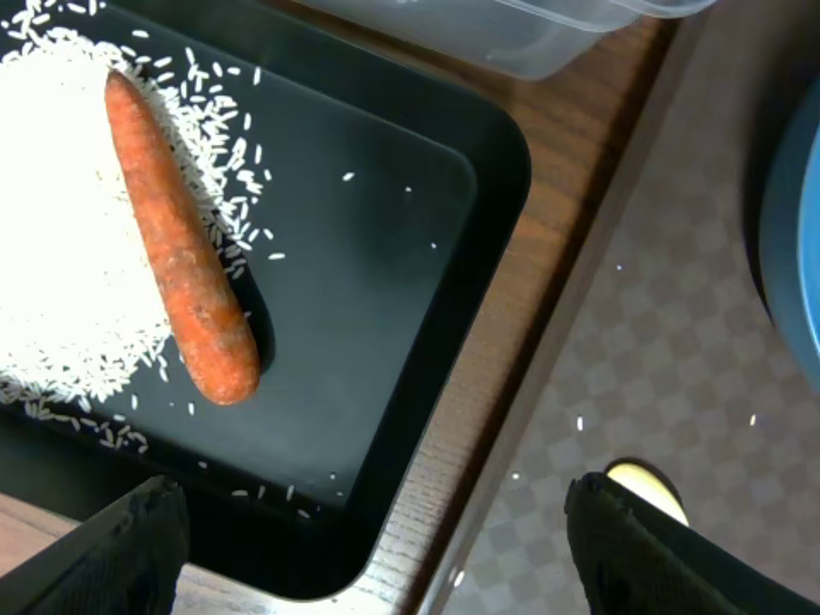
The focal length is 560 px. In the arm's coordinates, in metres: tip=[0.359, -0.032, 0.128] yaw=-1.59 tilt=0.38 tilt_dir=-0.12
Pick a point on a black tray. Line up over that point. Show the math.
Black tray: pixel (363, 306)
Spot straight below the gripper: (357, 366)
Error right in the image ≈ 0.002 m
Error up in the image ≈ 0.025 m
Image right, in the arm's axes = (cos(yaw), sin(yaw)) = (cos(-1.59), sin(-1.59)) = (-0.019, -1.000)
Image up, in the arm's axes = (-sin(yaw), cos(yaw)) = (1.000, -0.019)
Move = error right · image right + error up · image up = 0.002 · (-0.019, -1.000) + 0.025 · (1.000, -0.019) = (0.025, -0.002) m
New position = tip + move = (0.359, -0.032) + (0.025, -0.002) = (0.384, -0.034) m
Distance to move = √(0.025² + (-0.002)²) = 0.025 m
Lined up before the move (within 0.02 m)? 0.025 ≥ 0.02, so no
